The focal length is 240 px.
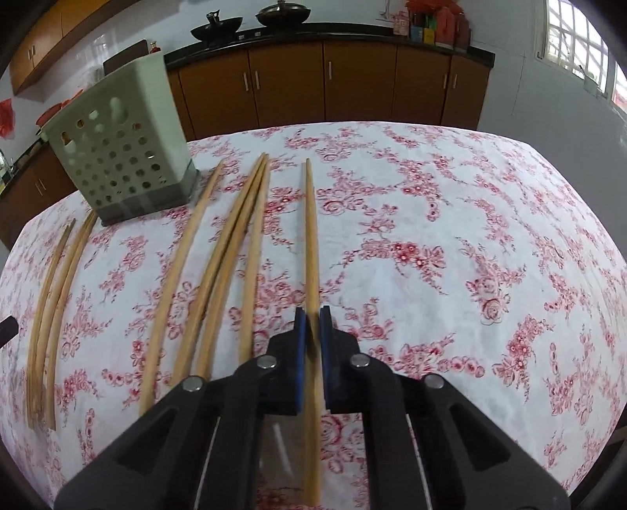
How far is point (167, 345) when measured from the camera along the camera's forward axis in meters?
0.12

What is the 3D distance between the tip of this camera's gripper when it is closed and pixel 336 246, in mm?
57

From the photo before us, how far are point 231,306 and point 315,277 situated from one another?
0.177ft

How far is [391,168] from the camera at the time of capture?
0.22 metres

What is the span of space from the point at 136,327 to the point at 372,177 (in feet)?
0.75

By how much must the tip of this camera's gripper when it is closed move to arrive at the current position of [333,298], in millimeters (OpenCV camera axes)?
(11, -12, 9)

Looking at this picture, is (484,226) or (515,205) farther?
(515,205)

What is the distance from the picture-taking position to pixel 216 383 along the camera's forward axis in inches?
2.79

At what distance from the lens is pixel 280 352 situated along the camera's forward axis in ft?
0.29

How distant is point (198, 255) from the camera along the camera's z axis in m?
0.16

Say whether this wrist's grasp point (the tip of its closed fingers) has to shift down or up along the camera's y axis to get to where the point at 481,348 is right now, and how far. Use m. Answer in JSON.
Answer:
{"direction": "down", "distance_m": 0.019}

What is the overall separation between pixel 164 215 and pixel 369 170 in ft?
0.66

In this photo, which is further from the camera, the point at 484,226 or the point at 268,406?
the point at 484,226

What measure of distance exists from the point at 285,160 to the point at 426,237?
0.16 metres

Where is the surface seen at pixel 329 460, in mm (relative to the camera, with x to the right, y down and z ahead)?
(8, 97, 84)

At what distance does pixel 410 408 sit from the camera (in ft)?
0.21

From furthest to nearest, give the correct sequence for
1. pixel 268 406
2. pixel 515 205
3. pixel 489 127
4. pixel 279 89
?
pixel 489 127 > pixel 279 89 > pixel 515 205 > pixel 268 406

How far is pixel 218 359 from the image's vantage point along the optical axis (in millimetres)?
117

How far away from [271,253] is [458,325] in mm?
129

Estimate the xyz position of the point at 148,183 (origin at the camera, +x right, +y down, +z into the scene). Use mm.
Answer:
(-149, -66, 175)

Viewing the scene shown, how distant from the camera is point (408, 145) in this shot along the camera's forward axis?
0.26m

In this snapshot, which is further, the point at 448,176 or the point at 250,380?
the point at 448,176

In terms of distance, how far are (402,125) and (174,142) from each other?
0.987ft

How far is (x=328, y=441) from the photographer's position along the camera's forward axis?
90mm

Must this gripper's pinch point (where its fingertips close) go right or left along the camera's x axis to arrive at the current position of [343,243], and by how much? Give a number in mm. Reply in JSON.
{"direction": "right", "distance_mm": 20}

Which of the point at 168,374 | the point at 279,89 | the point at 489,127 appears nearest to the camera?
the point at 168,374

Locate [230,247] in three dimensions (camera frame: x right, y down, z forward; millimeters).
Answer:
(-57, -6, 161)
